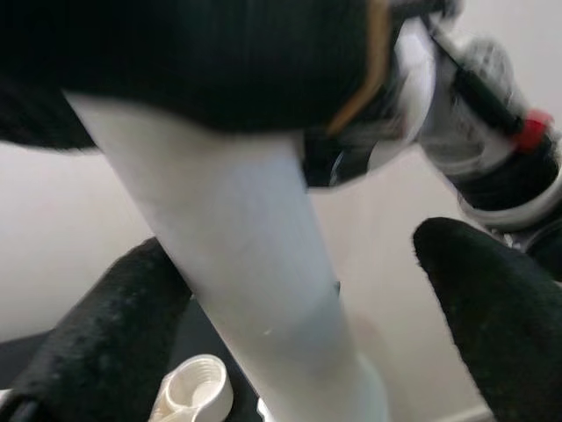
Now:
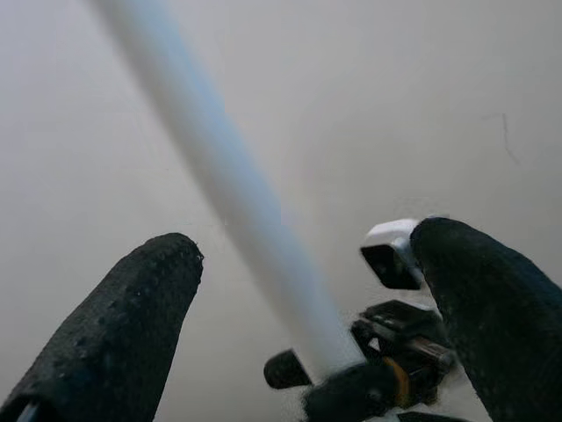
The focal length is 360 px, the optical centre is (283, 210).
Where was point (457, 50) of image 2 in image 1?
out of view
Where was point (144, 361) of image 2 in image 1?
on the gripper
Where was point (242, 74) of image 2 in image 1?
out of view
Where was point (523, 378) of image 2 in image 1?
on the gripper
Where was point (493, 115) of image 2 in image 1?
out of view
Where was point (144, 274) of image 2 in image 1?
on the gripper
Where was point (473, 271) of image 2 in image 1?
on the gripper
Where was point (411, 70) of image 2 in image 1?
out of view
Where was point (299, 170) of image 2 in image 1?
out of view
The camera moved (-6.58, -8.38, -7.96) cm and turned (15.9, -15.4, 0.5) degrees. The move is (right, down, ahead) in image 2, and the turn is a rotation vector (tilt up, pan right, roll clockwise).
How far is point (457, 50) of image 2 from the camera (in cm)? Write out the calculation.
Match in image 1: out of view, so can't triangulate
Estimated depth ≈ 46.0 cm
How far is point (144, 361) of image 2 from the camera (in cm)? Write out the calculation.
Match in image 1: it moves with the camera, so can't triangulate
Estimated depth ≈ 6.7 cm
